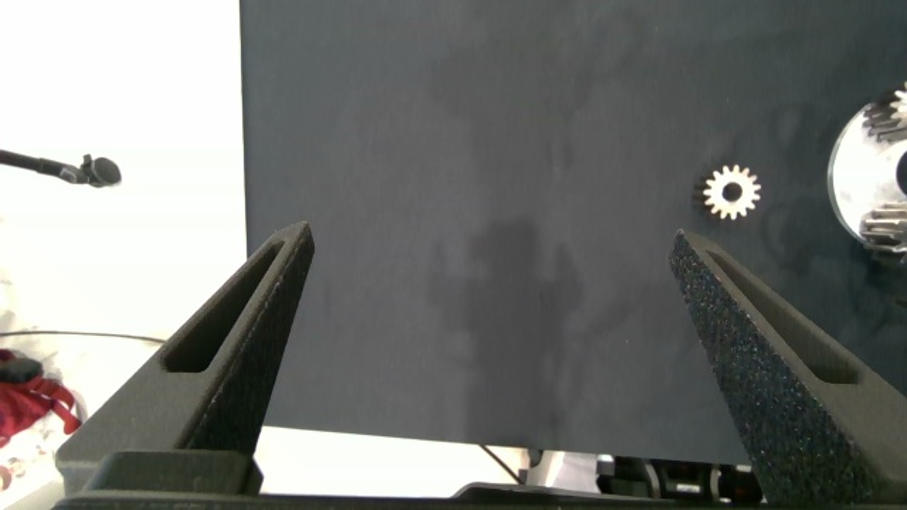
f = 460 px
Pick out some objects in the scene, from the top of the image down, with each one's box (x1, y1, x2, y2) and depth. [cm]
- round metal gear assembly: [828, 84, 907, 265], 36.4 cm
- small metal gear: [703, 164, 761, 220], 37.0 cm
- small metal gear: [860, 201, 907, 266], 36.3 cm

